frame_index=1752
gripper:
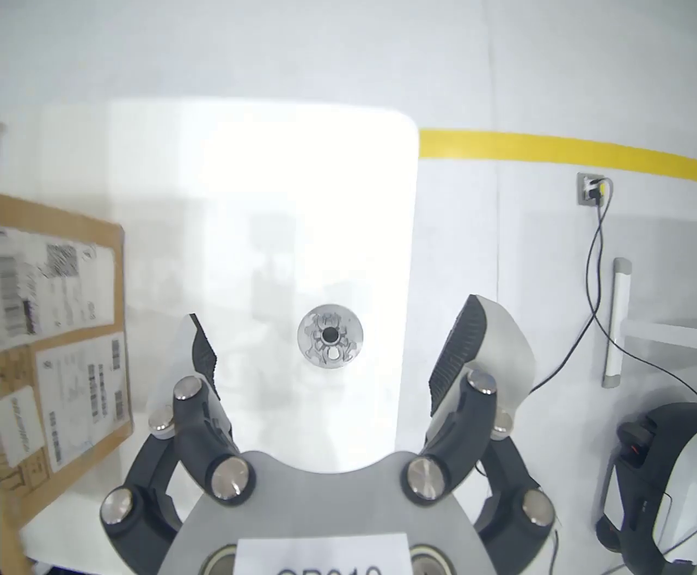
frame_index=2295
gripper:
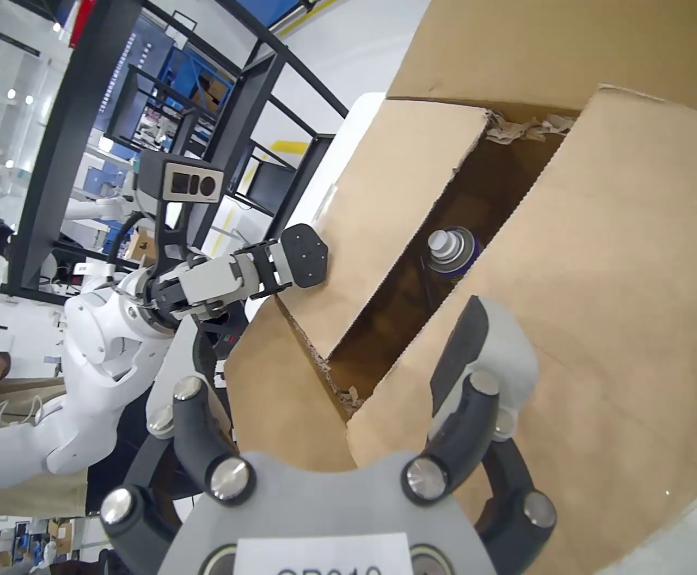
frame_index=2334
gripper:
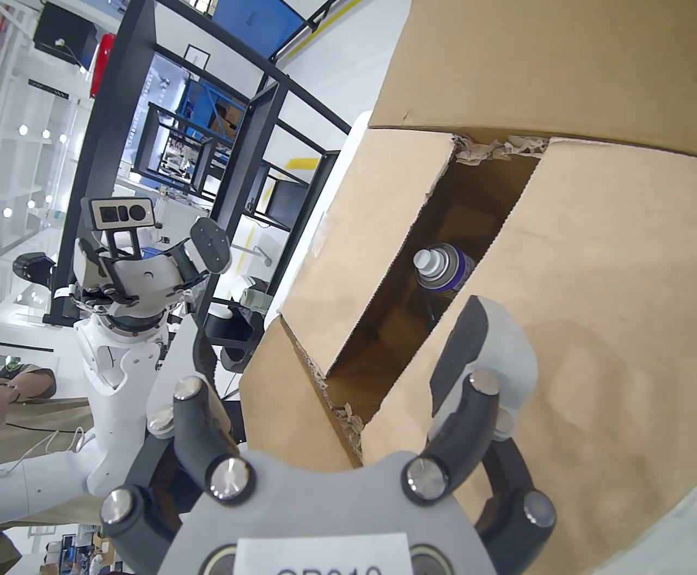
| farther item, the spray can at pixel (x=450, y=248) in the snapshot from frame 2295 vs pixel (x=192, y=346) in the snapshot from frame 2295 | The spray can at pixel (x=450, y=248) in the snapshot from frame 2295. |
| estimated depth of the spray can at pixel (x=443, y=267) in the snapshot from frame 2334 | 22.4 centimeters. |
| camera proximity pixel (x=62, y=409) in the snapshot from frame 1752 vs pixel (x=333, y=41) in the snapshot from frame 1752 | Pixel (x=62, y=409) in the snapshot from frame 1752. |
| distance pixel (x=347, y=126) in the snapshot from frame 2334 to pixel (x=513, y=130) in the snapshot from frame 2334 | 73.5 centimeters. |
